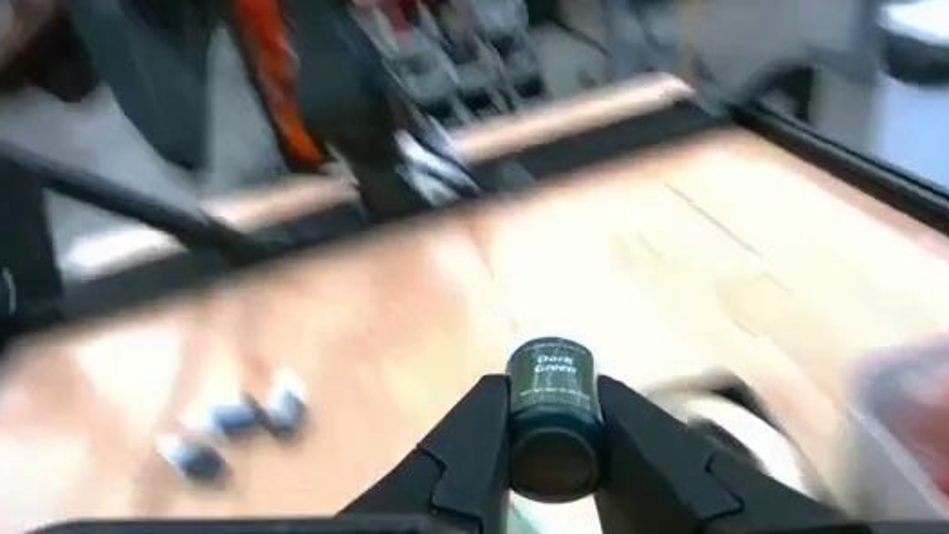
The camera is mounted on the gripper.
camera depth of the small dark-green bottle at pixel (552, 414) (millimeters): 87
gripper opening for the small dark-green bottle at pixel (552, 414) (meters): 0.014
